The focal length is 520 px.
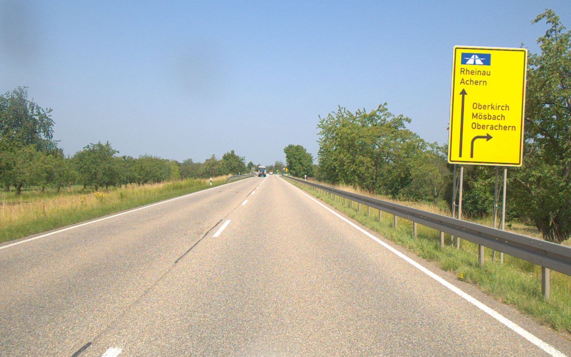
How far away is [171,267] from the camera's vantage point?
330 inches

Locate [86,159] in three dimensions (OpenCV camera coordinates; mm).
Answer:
(-23568, -2160, 61590)

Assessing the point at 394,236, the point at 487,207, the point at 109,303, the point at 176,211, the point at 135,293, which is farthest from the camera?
the point at 487,207

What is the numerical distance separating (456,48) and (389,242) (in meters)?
4.63

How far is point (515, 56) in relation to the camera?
12.0m

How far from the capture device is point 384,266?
29.1ft

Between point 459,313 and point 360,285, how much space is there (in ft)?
5.34

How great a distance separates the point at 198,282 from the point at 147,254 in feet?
8.70

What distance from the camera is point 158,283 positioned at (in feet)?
23.7

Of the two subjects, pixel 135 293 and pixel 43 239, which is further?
pixel 43 239

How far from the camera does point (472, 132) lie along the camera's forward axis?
12151mm

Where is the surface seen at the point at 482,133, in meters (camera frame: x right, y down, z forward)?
(4.58, -1.01, 12.10)

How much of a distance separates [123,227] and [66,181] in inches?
2165

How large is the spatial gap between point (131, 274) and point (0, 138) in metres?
37.1

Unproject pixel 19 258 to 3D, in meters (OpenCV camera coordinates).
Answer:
(-4.58, 1.31, 8.97)

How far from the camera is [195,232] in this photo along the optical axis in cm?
1322

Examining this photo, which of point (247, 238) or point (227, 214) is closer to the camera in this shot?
point (247, 238)

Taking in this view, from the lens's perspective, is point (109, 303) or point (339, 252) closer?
point (109, 303)

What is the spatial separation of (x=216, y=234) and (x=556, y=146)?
12398 millimetres

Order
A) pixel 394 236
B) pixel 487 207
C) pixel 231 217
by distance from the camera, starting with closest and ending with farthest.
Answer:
1. pixel 394 236
2. pixel 231 217
3. pixel 487 207

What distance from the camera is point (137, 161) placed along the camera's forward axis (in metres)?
79.9

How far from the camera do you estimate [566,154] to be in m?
12.9

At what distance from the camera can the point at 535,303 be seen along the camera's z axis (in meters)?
6.12
